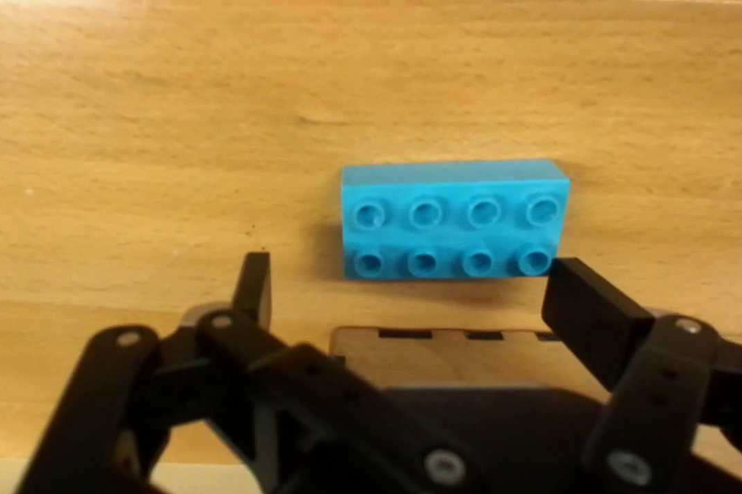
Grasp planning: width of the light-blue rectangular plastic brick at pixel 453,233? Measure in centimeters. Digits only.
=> 3.7
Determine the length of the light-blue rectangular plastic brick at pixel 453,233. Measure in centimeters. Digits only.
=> 6.5
